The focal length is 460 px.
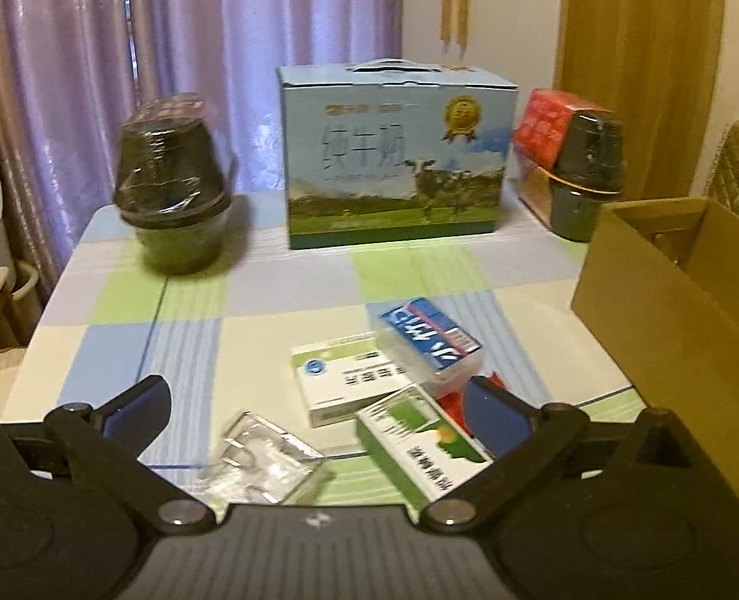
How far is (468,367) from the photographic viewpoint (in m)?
0.356

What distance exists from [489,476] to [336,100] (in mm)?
443

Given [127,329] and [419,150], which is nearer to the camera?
[127,329]

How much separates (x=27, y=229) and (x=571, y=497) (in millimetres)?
1690

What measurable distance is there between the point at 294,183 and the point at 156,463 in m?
0.325

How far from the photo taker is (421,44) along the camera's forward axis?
3.727 feet

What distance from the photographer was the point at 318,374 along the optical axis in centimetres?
36.5

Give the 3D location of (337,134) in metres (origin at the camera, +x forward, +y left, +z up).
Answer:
(0.468, 0.032, 0.176)

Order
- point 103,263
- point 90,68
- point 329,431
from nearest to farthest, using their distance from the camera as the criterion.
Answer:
point 329,431, point 103,263, point 90,68

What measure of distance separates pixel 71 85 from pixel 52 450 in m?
1.476

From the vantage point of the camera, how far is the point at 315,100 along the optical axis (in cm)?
43.9

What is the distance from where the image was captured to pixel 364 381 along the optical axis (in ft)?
1.191

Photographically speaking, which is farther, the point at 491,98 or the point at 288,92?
the point at 491,98

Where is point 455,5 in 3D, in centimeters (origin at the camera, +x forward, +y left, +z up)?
(89.0, -21.7, 67.0)

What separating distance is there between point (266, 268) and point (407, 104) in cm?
24.2

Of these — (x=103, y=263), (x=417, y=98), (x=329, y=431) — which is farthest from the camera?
(x=103, y=263)

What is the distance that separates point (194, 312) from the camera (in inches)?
17.66

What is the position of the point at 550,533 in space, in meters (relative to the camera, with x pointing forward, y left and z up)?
(0.056, -0.027, -0.034)

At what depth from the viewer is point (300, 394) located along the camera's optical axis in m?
0.379

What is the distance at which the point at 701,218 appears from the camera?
466mm

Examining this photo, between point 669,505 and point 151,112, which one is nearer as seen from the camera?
point 669,505

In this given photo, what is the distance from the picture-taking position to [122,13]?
3.235ft

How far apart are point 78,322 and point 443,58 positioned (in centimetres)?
102.0
